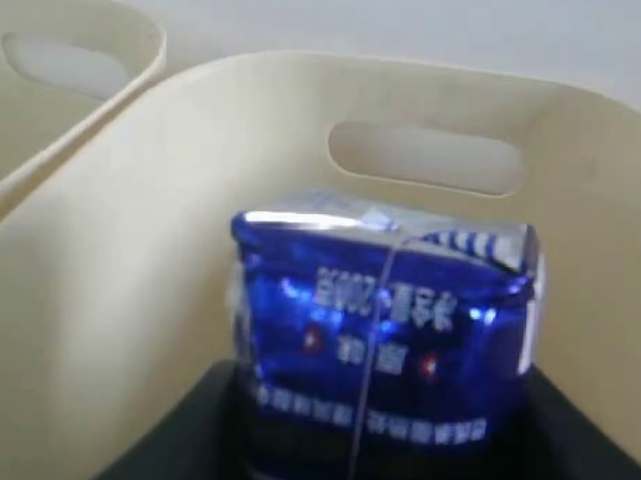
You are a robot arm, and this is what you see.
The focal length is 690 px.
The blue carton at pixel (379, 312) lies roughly 3.9 cm from the fingertips.
